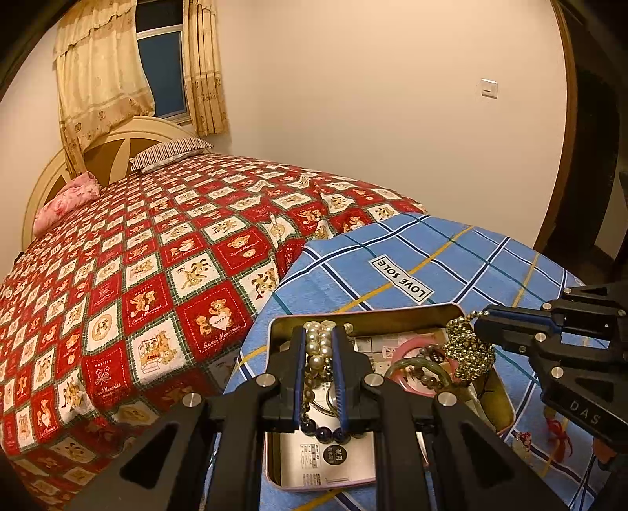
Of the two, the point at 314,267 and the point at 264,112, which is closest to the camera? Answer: The point at 314,267, I think.
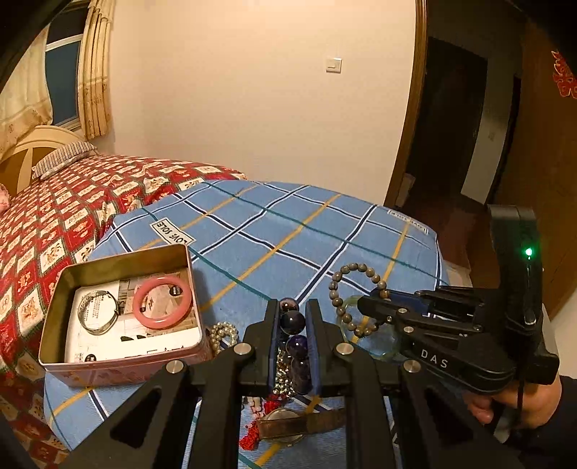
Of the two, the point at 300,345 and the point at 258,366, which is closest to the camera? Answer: The point at 258,366, I think.
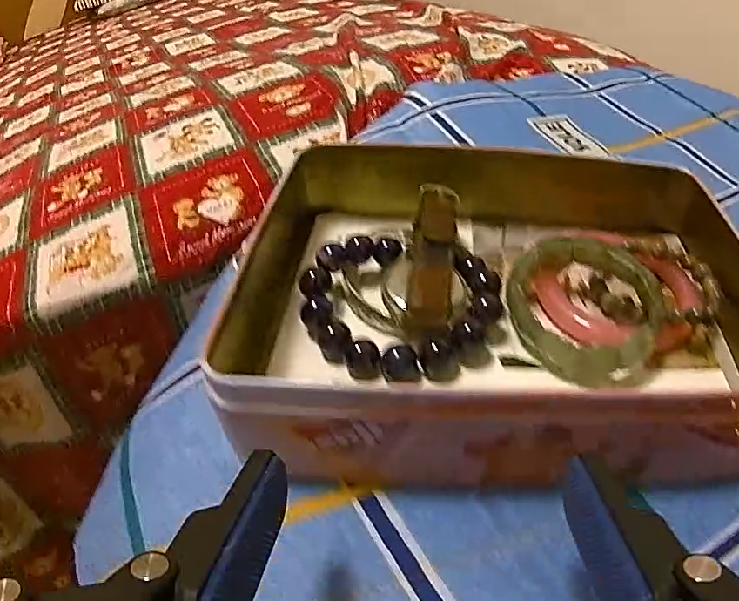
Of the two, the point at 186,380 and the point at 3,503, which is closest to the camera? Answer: The point at 186,380, I think.
